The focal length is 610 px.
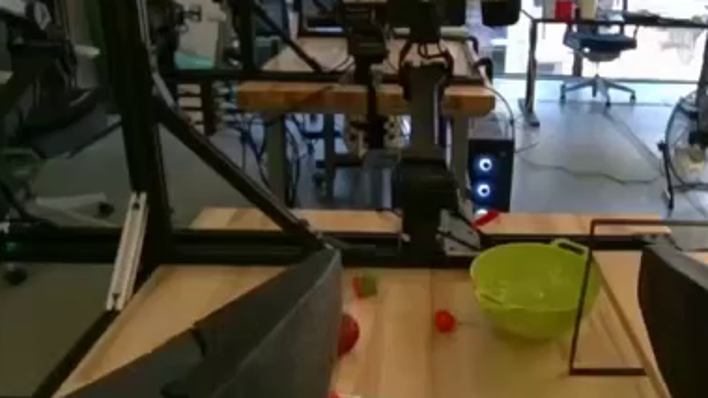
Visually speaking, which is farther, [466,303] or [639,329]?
[466,303]

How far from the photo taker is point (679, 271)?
0.091m

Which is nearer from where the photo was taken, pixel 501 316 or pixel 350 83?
pixel 501 316

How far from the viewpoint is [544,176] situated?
3468 mm

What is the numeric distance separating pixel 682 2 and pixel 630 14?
665mm

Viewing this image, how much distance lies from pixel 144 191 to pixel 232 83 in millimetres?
1290

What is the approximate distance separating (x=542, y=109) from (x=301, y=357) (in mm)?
4802

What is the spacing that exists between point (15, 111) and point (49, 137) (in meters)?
1.934

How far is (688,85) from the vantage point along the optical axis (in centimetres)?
421.2

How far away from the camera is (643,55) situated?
418.0cm

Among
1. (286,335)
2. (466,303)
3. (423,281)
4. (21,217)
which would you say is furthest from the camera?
(21,217)

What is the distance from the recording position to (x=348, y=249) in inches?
33.76

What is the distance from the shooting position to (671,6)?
159.43 inches

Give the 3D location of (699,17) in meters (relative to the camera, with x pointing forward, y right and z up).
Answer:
(3.775, 2.336, 1.229)

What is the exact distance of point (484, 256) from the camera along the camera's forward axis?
72.2cm

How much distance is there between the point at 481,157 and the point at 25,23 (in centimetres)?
174.7

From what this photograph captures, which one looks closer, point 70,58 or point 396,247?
point 396,247

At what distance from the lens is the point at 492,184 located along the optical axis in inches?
96.68

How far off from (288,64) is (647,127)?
3080 millimetres

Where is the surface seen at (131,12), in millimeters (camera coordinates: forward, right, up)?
(747, -255, 219)

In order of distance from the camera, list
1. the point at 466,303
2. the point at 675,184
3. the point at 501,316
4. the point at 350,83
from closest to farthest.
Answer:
the point at 501,316
the point at 466,303
the point at 350,83
the point at 675,184

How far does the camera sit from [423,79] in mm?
905

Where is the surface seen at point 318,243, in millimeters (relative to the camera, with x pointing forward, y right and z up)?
(863, -45, -61)
